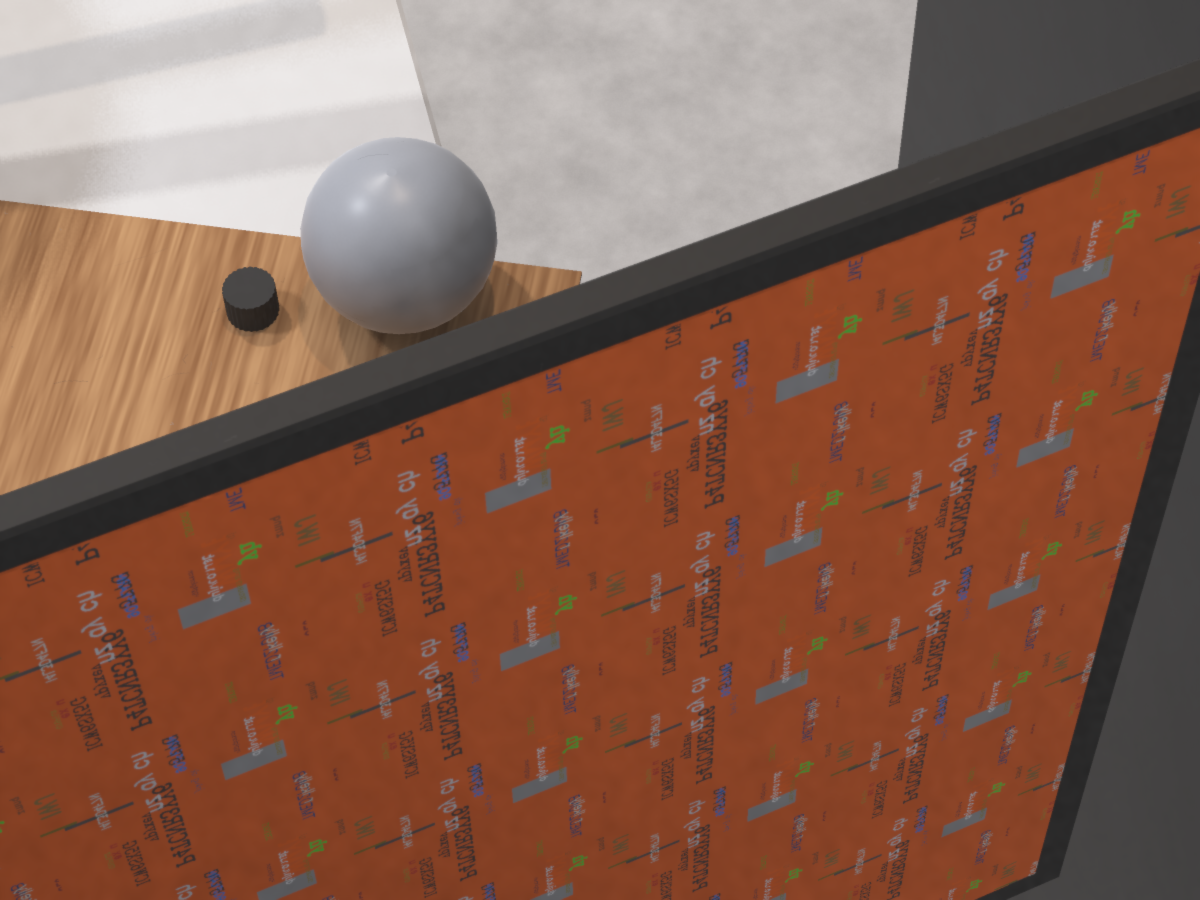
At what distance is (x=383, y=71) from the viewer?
0.998 m

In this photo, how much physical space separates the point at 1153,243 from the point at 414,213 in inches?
16.72

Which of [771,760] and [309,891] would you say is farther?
[771,760]

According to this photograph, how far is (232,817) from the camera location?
50.9 centimetres

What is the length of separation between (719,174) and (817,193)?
80 mm

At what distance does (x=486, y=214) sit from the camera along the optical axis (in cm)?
89.9

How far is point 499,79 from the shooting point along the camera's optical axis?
7.363ft

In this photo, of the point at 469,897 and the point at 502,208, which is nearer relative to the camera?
the point at 469,897

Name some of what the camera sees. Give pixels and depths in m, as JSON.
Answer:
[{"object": "ball", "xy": [398, 235], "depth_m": 0.879}]

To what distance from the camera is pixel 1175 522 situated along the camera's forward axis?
1140 millimetres

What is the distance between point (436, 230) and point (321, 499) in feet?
1.475

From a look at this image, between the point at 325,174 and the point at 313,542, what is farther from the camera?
the point at 325,174

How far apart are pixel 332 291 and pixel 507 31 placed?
55.53 inches

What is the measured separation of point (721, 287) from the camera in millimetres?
441

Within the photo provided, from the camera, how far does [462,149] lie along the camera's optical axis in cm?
220.3

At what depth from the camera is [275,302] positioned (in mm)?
928

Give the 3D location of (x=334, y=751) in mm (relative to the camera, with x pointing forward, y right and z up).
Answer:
(506, -49, -56)

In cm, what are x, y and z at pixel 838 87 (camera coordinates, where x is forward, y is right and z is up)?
(223.4, 19.5, 29.6)
